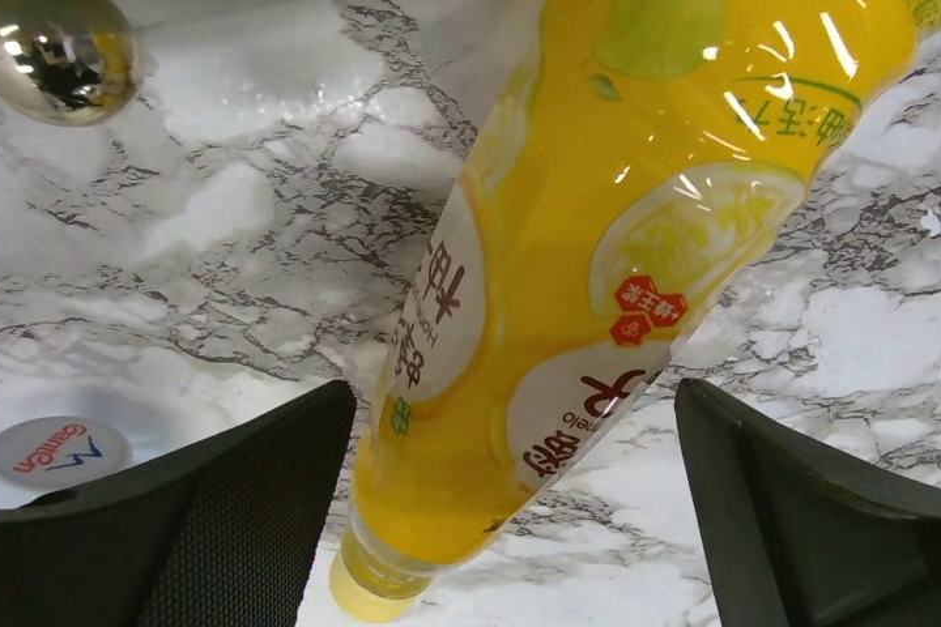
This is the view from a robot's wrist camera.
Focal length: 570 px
The correct sideways move for the gripper to avoid the white label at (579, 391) is to the left.
Toward the white label, the bottle must move in the image in this vertical direction: down.
the way the bottle has to move sideways to be horizontally centred in the shot: left.
